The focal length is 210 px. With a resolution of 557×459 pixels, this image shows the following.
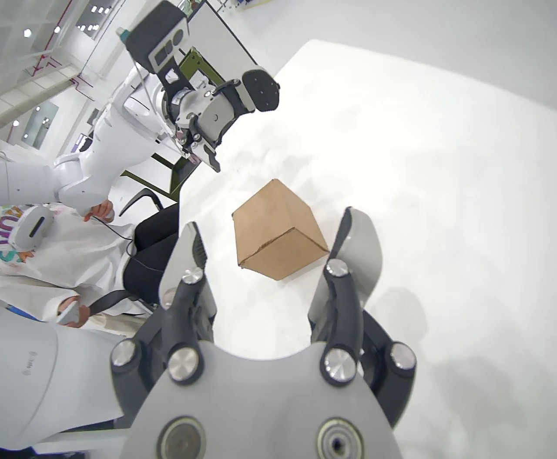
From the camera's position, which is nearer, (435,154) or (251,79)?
(435,154)

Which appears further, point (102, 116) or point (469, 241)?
point (102, 116)

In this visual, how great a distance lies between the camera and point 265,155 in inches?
17.46

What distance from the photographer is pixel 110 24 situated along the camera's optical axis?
13.943ft

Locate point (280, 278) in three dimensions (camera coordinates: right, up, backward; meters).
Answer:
(0.007, -0.083, -0.280)

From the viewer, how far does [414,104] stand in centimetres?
25.8

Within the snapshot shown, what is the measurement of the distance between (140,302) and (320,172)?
0.814m

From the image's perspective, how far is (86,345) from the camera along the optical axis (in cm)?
38.9

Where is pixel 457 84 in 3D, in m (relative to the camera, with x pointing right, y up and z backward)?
(0.220, 0.158, -0.229)

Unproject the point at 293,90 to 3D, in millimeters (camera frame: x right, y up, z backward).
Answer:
(43, 294, -475)

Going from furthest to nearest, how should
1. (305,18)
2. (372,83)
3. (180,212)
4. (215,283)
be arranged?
1. (305,18)
2. (180,212)
3. (215,283)
4. (372,83)

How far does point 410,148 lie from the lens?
24.1cm

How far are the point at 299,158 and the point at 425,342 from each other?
30.4 centimetres

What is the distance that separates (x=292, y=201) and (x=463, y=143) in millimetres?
191

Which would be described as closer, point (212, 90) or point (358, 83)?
point (212, 90)

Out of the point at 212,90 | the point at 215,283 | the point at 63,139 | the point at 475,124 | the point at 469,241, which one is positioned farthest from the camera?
the point at 63,139

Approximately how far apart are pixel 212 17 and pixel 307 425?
1773mm

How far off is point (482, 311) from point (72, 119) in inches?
278.39

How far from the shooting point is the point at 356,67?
364 mm

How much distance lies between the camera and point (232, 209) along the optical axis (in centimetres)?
44.6

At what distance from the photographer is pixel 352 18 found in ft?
4.937

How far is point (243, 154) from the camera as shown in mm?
511

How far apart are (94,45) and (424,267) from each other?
7.461 m
